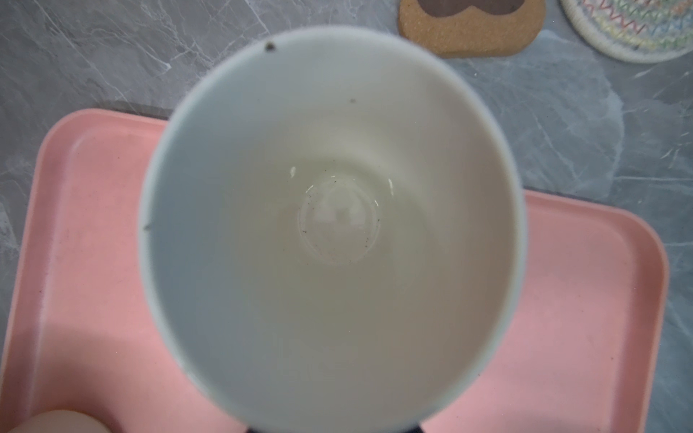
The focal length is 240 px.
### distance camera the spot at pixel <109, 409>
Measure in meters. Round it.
0.16 m.

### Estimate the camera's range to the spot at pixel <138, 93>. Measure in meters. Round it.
0.16 m.

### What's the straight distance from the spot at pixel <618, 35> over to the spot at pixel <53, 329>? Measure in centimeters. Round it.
40 cm.

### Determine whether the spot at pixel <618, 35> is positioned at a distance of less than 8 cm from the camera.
No.

